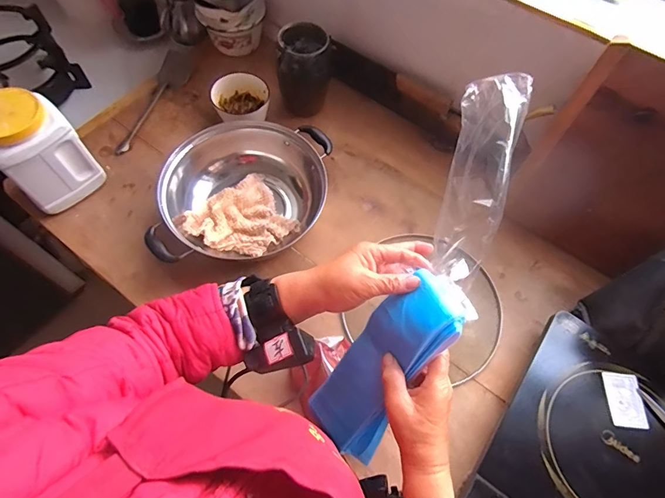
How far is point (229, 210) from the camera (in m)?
0.69
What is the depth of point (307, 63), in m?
0.76
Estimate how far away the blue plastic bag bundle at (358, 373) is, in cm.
43.1
